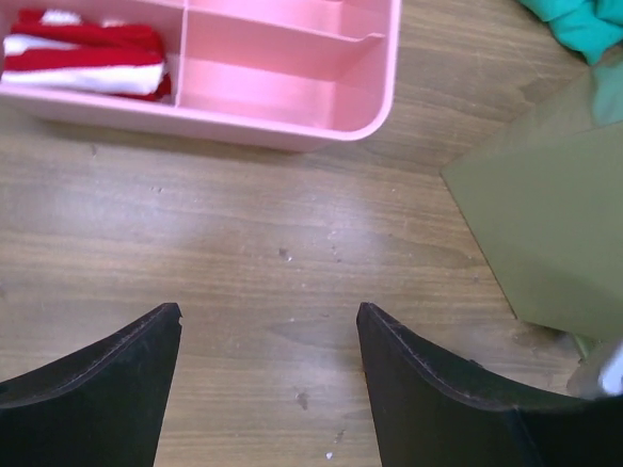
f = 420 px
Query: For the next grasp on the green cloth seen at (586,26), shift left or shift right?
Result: My answer: right.
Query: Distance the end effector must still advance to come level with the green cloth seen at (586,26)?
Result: About 29.3 cm.
